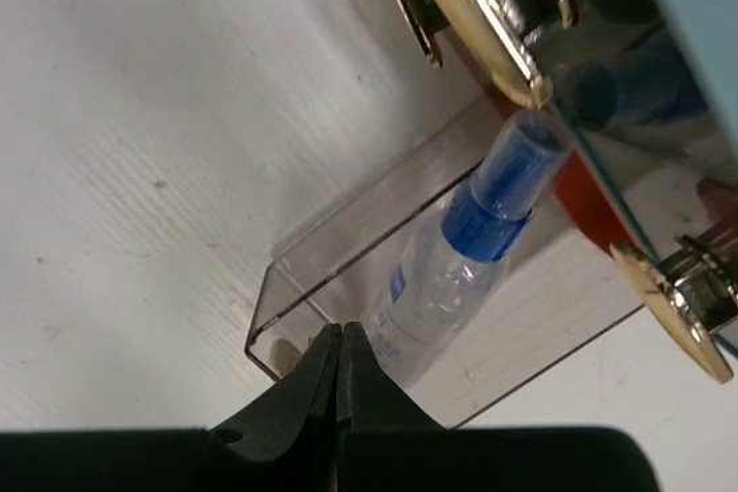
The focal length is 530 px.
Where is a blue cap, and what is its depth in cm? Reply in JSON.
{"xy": [486, 216], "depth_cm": 14.6}
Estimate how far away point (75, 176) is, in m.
0.210
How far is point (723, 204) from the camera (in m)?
0.094
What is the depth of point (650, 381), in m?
0.273
